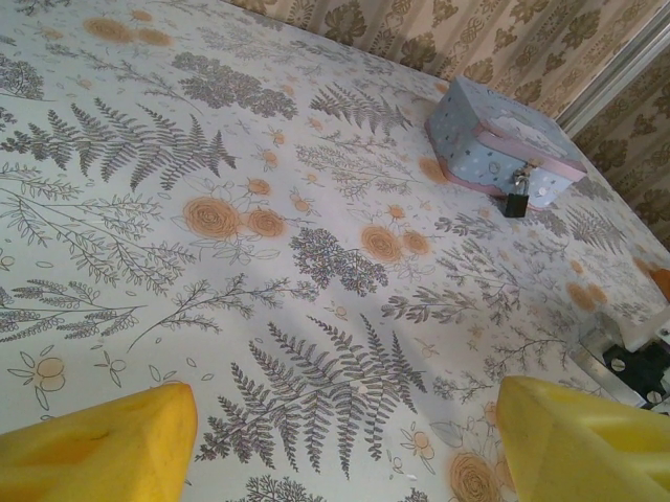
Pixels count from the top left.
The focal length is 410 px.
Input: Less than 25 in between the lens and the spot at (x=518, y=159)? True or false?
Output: True
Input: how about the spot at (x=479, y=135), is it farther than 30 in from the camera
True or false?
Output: False
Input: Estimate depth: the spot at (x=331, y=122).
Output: ~17.9 in
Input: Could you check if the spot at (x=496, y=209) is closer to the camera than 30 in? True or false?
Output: True
